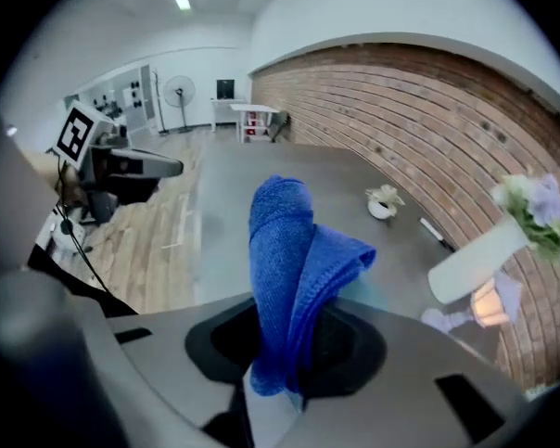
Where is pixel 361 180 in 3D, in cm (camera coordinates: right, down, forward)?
(27.0, -14.7, 41.7)

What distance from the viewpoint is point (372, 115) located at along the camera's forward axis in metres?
0.56

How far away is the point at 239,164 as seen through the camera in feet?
1.38

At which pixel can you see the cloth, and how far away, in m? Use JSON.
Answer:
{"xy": [288, 256], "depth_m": 0.081}

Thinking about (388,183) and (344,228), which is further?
(388,183)

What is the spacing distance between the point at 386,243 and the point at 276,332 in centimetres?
29.5

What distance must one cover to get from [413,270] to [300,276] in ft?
1.01

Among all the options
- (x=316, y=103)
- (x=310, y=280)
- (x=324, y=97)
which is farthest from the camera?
(x=316, y=103)

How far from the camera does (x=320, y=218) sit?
289 mm

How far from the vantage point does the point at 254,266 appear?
87 millimetres

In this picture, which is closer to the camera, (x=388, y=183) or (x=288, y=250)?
(x=288, y=250)

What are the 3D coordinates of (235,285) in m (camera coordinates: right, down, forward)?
(-0.065, 0.089, 0.192)

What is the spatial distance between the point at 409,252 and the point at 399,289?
108 mm

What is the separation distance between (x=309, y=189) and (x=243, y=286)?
0.899ft

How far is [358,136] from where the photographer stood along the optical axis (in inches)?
27.32

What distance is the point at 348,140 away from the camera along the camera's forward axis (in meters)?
0.78

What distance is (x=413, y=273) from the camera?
21.1 centimetres

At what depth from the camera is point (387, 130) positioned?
1.697ft
